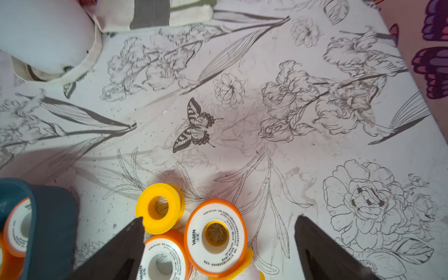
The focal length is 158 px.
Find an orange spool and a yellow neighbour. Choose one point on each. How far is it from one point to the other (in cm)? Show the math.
Orange spool: pixel (194, 237), depth ≈ 17.4 cm
Yellow neighbour: pixel (145, 206), depth ≈ 20.6 cm
Difference across the image ≈ 7.1 cm
Depth difference = 20.6 - 17.4 = 3.2 cm
Total distance = sqrt(difference across the image^2 + depth difference^2) = sqrt(7.1^2 + 3.2^2) = 7.8 cm
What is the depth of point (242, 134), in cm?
24.8
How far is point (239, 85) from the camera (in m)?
0.270
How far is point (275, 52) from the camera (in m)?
0.282
